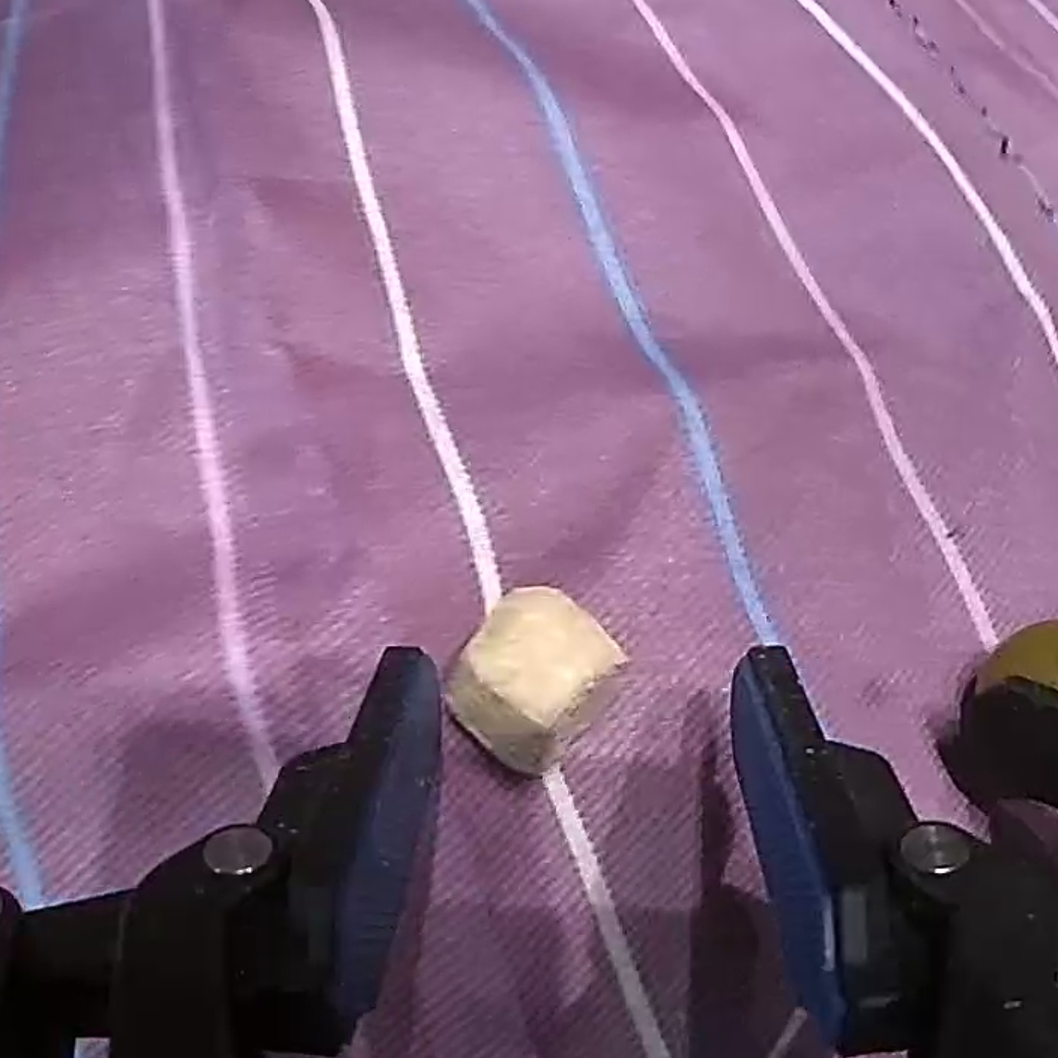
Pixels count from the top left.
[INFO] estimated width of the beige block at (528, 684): 0.8 inches
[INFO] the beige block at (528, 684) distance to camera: 4.7 inches
